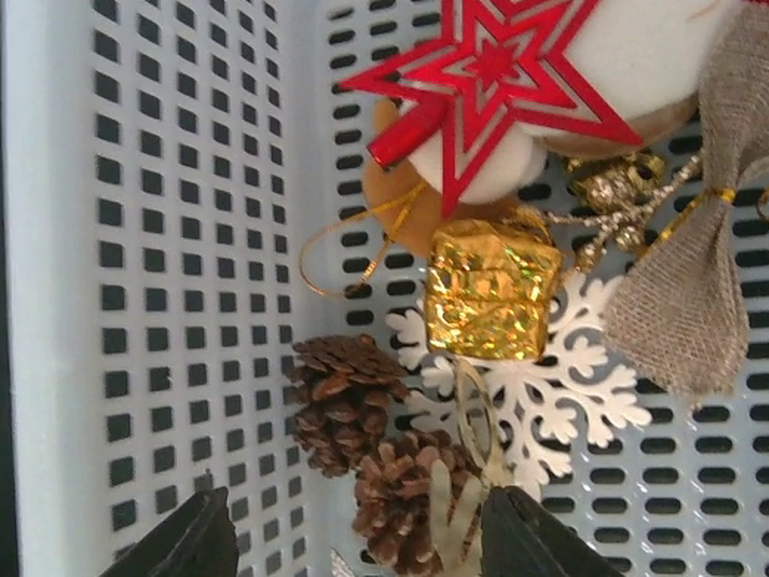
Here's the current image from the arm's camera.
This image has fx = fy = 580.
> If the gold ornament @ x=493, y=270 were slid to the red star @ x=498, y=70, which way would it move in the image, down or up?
Up.
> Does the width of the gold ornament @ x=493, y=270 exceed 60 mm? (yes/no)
No.
